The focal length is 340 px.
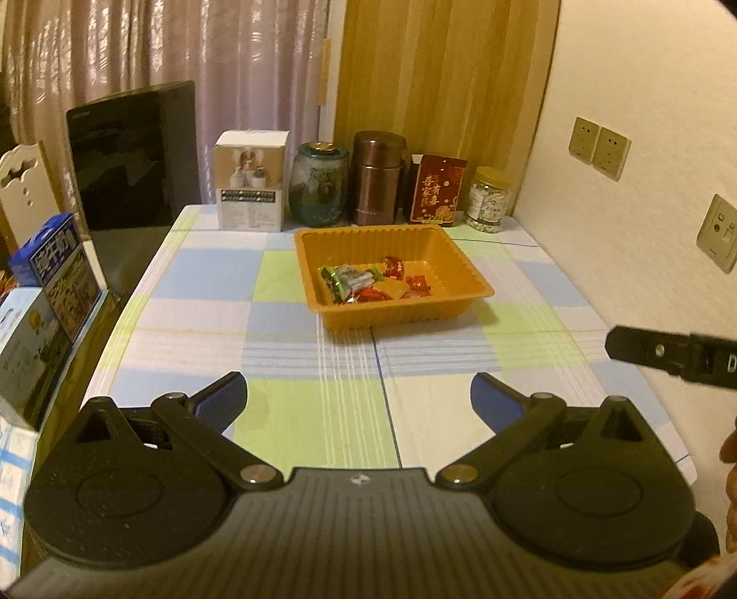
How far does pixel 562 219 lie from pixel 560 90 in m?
0.324

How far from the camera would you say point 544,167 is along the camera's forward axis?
734mm

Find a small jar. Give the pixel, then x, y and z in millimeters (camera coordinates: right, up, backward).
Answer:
(488, 198), at (302, 217, -742)

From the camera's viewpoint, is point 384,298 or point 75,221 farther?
point 75,221

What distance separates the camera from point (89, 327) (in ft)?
2.484

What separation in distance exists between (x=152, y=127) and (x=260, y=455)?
2.588ft

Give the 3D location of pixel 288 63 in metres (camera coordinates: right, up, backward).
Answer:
(-0.306, 0.989, -1.230)

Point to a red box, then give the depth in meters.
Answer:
[435,191], 0.722 meters

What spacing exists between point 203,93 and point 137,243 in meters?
0.859

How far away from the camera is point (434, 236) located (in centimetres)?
63.2

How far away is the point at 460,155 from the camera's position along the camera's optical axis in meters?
0.771

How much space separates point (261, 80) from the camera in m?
1.279

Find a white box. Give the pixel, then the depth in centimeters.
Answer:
[251, 182], 61.5 centimeters

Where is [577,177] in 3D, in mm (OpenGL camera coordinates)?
(487, 254, -623)

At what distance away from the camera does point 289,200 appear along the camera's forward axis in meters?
0.711

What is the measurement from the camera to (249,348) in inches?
17.47

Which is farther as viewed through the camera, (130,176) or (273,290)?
(130,176)

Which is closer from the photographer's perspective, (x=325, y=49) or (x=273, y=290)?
(x=273, y=290)

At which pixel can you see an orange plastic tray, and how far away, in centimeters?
(465, 272), 54.6 centimeters

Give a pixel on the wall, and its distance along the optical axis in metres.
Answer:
(645, 208), 0.446 metres

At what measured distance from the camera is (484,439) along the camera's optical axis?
366 millimetres

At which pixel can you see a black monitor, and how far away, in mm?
(134, 157), 705 mm

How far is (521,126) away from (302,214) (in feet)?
1.930
